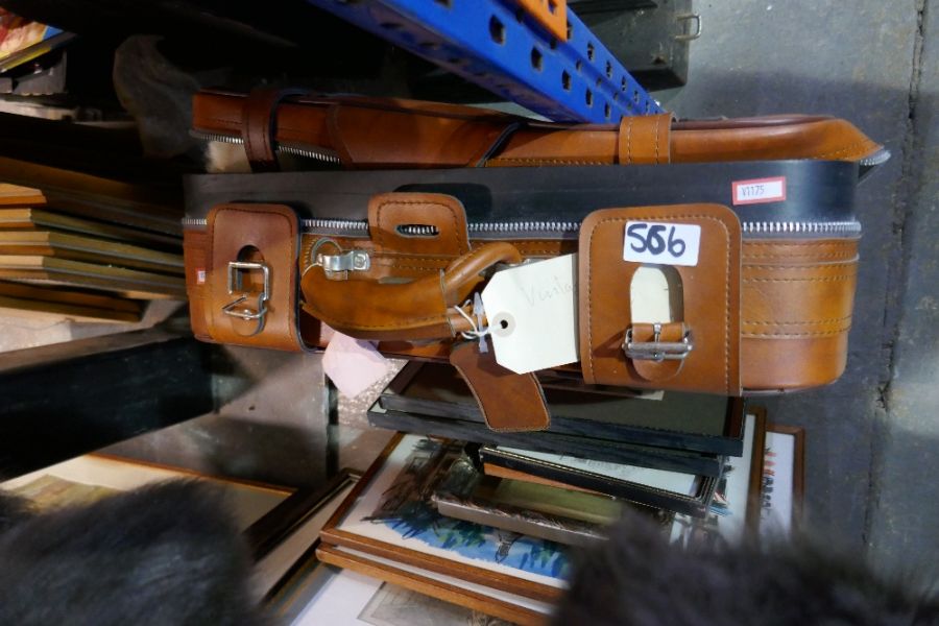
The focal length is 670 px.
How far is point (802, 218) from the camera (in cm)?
48.0
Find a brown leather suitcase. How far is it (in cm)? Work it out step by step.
Location: (425, 281)
Opposite edges: (190, 218), (852, 255)
Size in the image = √((852 − 190)² + (255 − 218)²) = 663 px
True size ≈ 52.1 cm
Distance from the camera = focal length × true size / size in the image = 670 × 52.1 / 663 = 52.7 cm
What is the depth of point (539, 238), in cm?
53.2
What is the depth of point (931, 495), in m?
0.871
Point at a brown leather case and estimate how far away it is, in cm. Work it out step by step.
Location: (501, 137)
Opposite edges: (193, 126), (876, 147)
Size in the image = √((876 − 193)² + (147 − 126)²) = 683 px
True size ≈ 59.1 cm
Distance from the camera = focal length × true size / size in the image = 670 × 59.1 / 683 = 58.0 cm
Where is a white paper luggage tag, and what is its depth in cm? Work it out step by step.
Location: (534, 314)
Opposite edges: (524, 372), (543, 261)
Size in the image = √((543 − 524)² + (372 − 261)²) = 113 px
True size ≈ 8.8 cm
Distance from the camera = focal length × true size / size in the image = 670 × 8.8 / 113 = 52.2 cm
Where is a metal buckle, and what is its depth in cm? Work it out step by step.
Location: (238, 286)
Opposite edges: (244, 261), (251, 335)
Size in the image = √((251 − 244)² + (335 − 261)²) = 74 px
True size ≈ 7.0 cm
Distance from the camera = focal length × true size / size in the image = 670 × 7.0 / 74 = 63.4 cm
